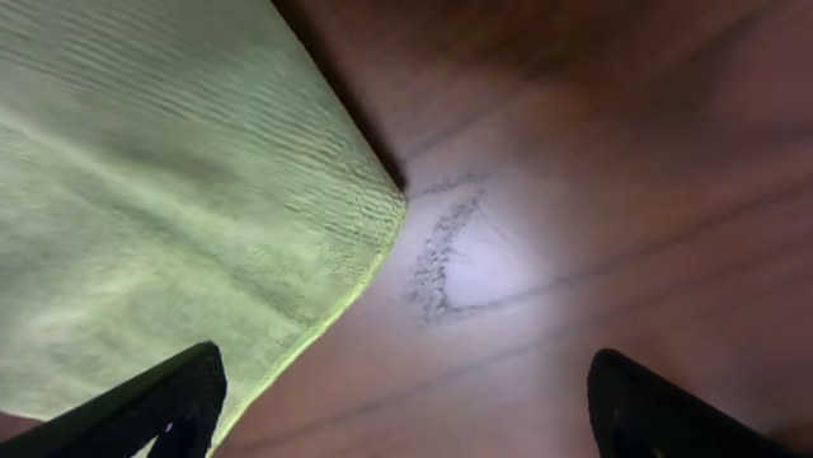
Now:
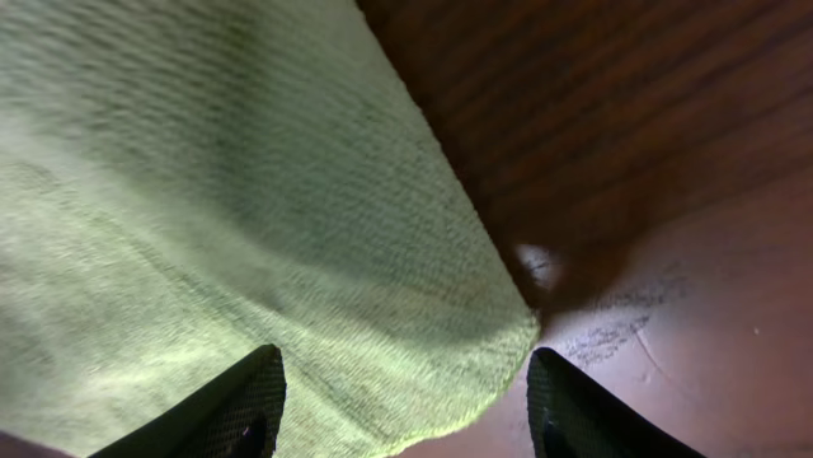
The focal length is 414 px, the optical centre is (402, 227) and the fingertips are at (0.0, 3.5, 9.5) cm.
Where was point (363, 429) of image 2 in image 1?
[290, 318]
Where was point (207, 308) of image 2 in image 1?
[142, 231]
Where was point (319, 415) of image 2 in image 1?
[252, 317]
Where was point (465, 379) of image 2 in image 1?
[356, 241]
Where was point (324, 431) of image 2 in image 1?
[259, 333]
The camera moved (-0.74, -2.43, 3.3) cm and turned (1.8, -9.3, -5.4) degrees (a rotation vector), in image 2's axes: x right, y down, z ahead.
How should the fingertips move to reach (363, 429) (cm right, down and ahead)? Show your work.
Same point in image 1: (290, 318)
Lens distortion: small
With the camera's turn undone = (290, 318) rotated by (-1.8, 9.3, 5.4) degrees = (351, 321)
Shift in y = 321 - 429 = -108 px
Pixels from centre = 321 - 227 = 94 px
Depth = (focal length * move down - pixels from centre * move ahead) / shift = (414 * (-2.43) - 94 * 3.3) / (-108) = (-1006.02 - 310.2) / (-108) = -1316.22 / (-108) = 12.2 cm
Right of the camera = (x - centre x) * depth / focal length = (363 - 402) * 12.2 / 414 = -1.1 cm
Down from the camera = (y - centre y) * depth / focal length = (429 - 227) * 12.2 / 414 = 6.0 cm
Offset = (right, down, depth) - fingertips = (-1.1, 6.0, 12.2) - (0.0, 3.5, 9.5) = (-1.1, 2.5, 2.7) cm
Between the fingers? no
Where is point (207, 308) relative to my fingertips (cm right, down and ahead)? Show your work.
Same point in image 1: (142, 231)
Lens distortion: small
With the camera's turn undone = (142, 231) rotated by (-1.8, 9.3, 5.4) degrees = (228, 224)
Shift in y = 224 - 308 = -84 px
Pixels from centre = 224 - 227 = -3 px
Depth = (focal length * move down - pixels from centre * move ahead) / shift = (414 * (-2.43) - (-3) * 3.3) / (-84) = (-1006.02 - (-9.9)) / (-84) = -996.12 / (-84) = 11.9 cm
Right of the camera = (x - centre x) * depth / focal length = (207 - 402) * 11.9 / 414 = -5.6 cm
Down from the camera = (y - centre y) * depth / focal length = (308 - 227) * 11.9 / 414 = 2.3 cm
Offset = (right, down, depth) - fingertips = (-5.6, 2.3, 11.9) - (0.0, 3.5, 9.5) = (-5.6, -1.2, 2.4) cm
Between the fingers? no
